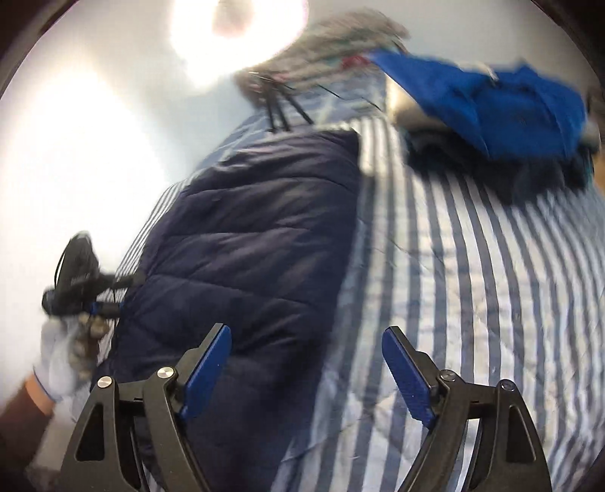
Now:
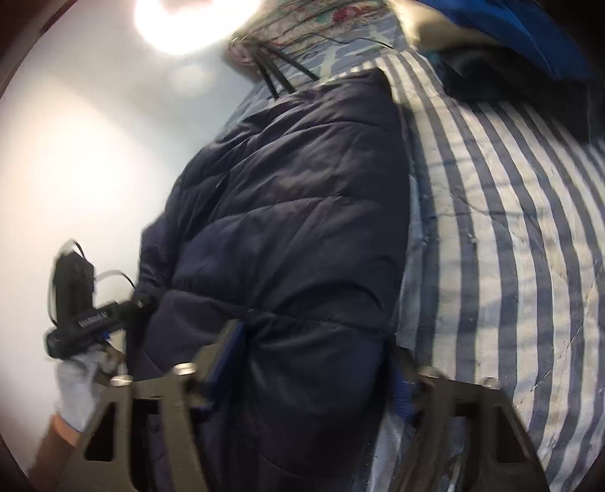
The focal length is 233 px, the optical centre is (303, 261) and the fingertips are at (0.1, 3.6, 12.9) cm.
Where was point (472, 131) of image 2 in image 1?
[414, 194]
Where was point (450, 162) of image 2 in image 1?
[390, 215]
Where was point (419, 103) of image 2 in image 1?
[382, 168]
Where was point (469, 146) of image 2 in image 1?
[408, 205]
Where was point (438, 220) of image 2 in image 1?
[371, 252]
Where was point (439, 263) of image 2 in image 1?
[367, 279]
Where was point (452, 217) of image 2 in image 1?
[381, 251]
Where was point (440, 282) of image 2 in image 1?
[366, 290]
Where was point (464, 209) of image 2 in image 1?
[391, 247]
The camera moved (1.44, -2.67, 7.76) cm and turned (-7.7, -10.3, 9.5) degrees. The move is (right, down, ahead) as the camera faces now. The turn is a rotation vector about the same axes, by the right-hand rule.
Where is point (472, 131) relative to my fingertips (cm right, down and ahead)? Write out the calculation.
Match in image 1: (414, 194)
Lens distortion: too large to triangulate
Estimated depth ~ 14.2 cm
Right of the camera ~ 15.1 cm
Down from the camera ~ -11.6 cm
From the fingertips = (right, down, depth) - fingertips = (15.1, -11.6, 14.2) - (0.1, 3.6, 12.9) = (15.0, -15.2, 1.3) cm
Would the fingertips close on that exact spot? no
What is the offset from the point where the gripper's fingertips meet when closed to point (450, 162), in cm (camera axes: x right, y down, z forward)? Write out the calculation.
Match in image 1: (390, 215)
Lens distortion: too large to triangulate
Estimated depth ~ 15.0 cm
Right of the camera ~ 12.1 cm
Down from the camera ~ -8.1 cm
From the fingertips = (right, down, depth) - fingertips = (12.1, -8.1, 15.0) - (0.1, 3.6, 12.9) = (12.0, -11.7, 2.1) cm
Would the fingertips close on that exact spot? no
